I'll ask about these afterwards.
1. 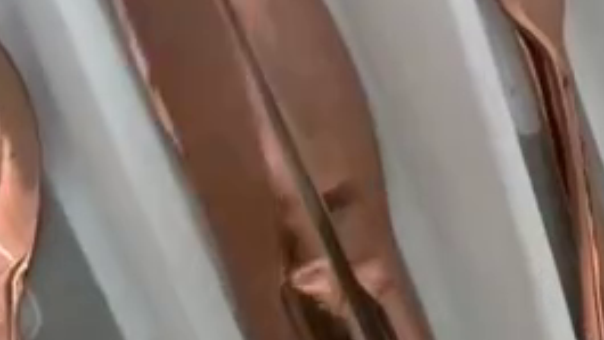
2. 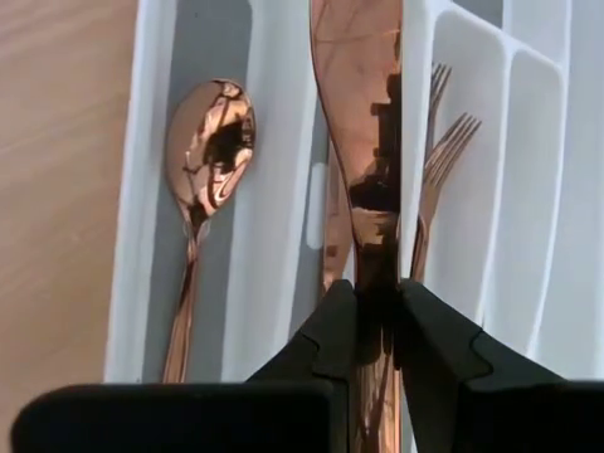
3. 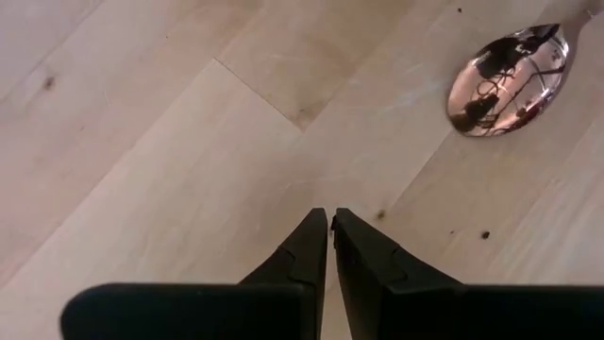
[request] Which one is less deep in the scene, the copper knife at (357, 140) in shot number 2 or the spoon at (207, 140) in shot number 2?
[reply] copper knife
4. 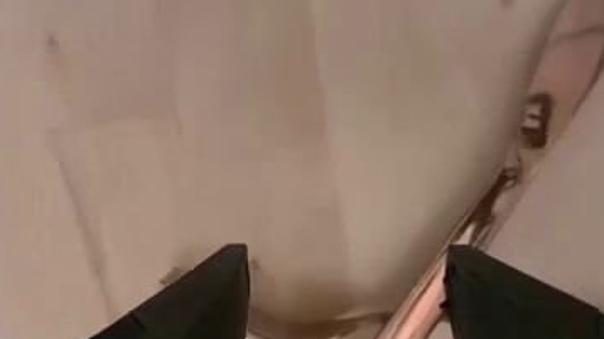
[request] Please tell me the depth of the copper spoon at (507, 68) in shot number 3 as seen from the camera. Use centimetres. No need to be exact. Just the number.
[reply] 12
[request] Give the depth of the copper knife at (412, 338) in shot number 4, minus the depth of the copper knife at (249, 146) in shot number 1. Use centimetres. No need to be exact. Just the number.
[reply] 4
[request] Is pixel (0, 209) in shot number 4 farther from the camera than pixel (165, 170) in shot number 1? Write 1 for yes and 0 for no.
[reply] 1
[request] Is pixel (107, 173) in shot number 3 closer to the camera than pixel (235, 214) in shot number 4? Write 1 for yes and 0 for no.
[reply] 1
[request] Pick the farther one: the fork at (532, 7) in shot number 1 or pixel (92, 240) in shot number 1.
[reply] fork at (532, 7) in shot number 1
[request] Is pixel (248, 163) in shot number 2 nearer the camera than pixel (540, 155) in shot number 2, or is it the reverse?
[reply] pixel (248, 163) in shot number 2
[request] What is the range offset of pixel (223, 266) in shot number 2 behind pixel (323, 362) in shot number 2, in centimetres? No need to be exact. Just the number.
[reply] 11
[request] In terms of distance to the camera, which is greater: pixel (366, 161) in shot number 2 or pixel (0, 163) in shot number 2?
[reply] pixel (0, 163) in shot number 2
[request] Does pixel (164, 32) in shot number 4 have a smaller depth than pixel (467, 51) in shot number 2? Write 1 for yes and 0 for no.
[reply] 1
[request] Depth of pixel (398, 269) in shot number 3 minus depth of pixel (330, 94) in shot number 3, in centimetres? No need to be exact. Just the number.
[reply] -6
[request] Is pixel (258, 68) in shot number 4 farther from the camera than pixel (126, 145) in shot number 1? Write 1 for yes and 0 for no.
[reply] 1
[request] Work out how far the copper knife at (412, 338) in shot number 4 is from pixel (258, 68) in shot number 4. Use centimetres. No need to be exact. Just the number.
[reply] 10
